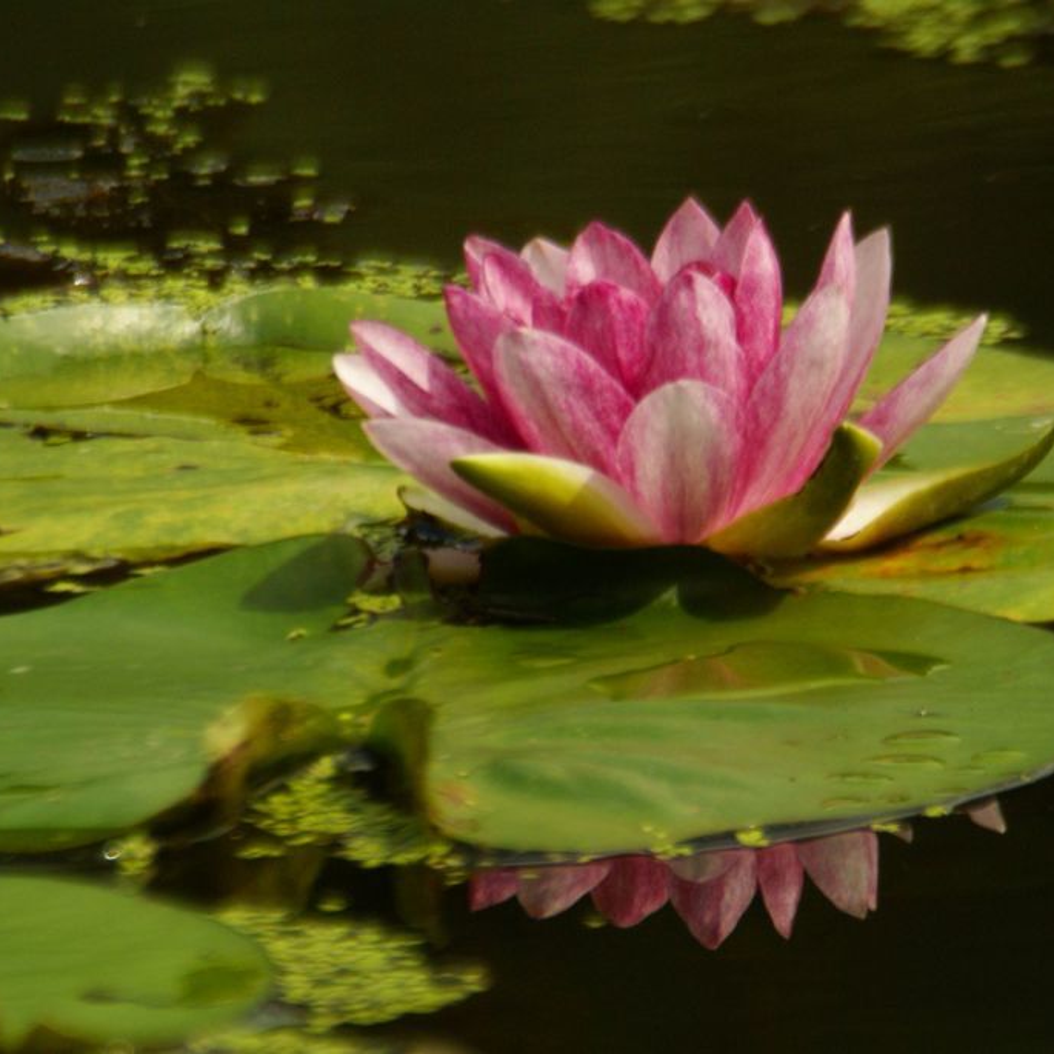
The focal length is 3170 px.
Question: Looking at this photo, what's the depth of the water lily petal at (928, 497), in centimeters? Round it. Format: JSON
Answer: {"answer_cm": 59}

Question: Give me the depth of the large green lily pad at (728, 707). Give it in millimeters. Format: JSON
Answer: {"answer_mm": 524}

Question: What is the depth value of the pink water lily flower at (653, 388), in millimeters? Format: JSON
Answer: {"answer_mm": 560}

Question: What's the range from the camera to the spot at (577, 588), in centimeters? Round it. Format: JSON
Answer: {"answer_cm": 57}

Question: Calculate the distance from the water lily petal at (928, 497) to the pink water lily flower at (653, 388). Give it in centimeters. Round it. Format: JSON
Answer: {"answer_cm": 6}

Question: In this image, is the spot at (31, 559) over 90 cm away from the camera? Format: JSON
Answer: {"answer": false}

